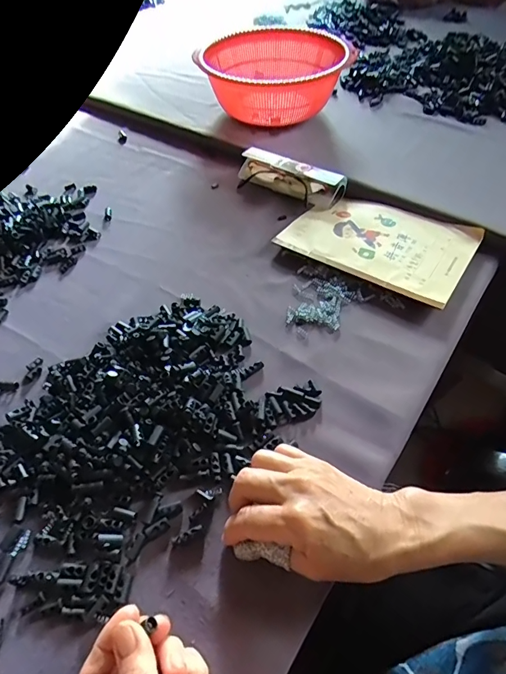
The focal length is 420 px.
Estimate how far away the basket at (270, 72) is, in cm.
68.1
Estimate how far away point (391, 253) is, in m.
0.50
